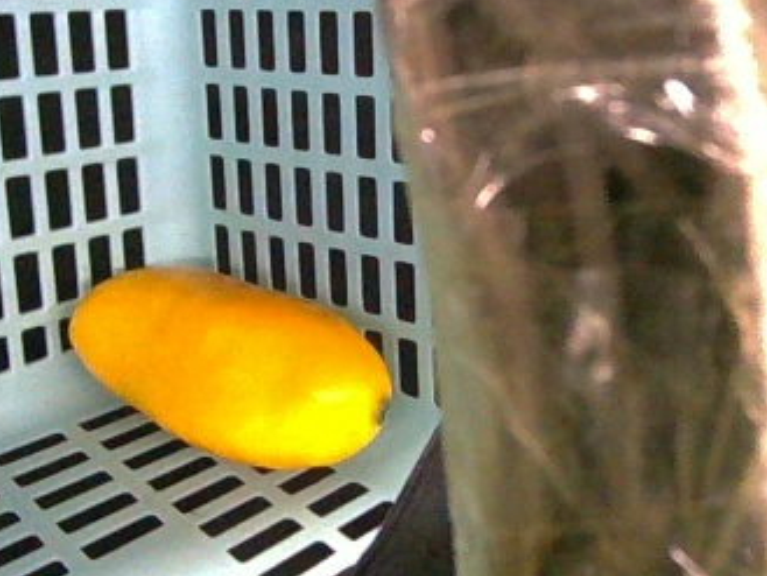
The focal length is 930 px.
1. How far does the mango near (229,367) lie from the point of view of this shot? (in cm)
28.4
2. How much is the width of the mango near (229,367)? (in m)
0.053
